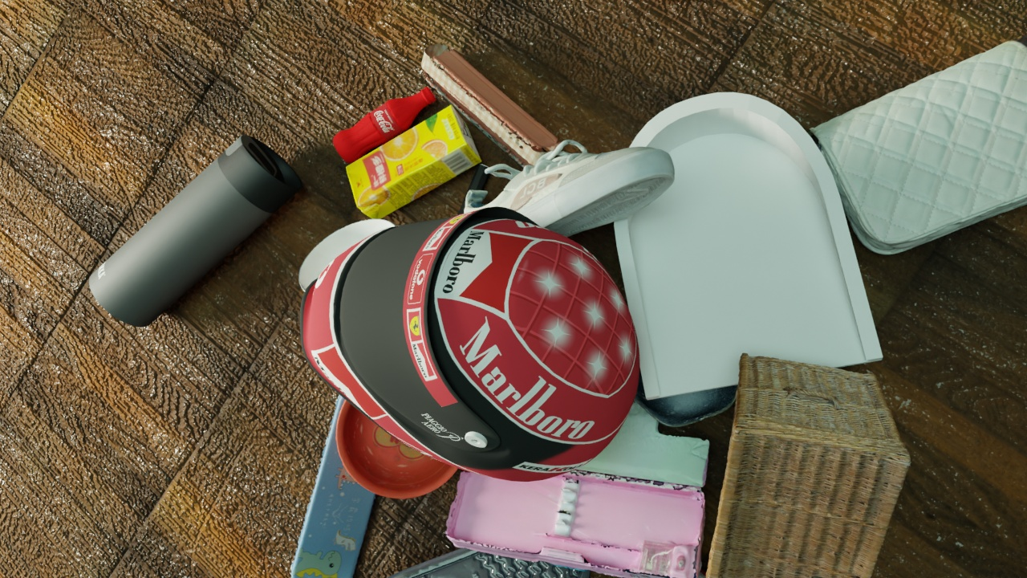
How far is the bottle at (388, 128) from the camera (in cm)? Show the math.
Edges: (337, 152), (432, 92)
True span ≈ 12.1 cm
Span in pixels = √((432 − 337)² + (152 − 92)²) = 112 px
Focal length ≈ 740 px
Depth = focal length × true span / span in pixels = 740 × 12.1 / 112 = 79.9 cm
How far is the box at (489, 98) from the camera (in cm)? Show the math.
Edges: (423, 53), (542, 154)
True span ≈ 16.2 cm
Span in pixels = √((542 − 423)² + (154 − 53)²) = 156 px
Depth = focal length × true span / span in pixels = 740 × 16.2 / 156 = 76.8 cm
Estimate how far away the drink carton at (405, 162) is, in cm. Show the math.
Edges: (353, 197), (469, 131)
True span ≈ 14.0 cm
Span in pixels = √((469 − 353)² + (197 − 131)²) = 133 px
Depth = focal length × true span / span in pixels = 740 × 14.0 / 133 = 77.9 cm
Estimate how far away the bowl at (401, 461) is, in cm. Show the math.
Edges: (337, 415), (447, 481)
True span ≈ 12.9 cm
Span in pixels = √((447 − 337)² + (481 − 415)²) = 128 px
Depth = focal length × true span / span in pixels = 740 × 12.9 / 128 = 74.6 cm
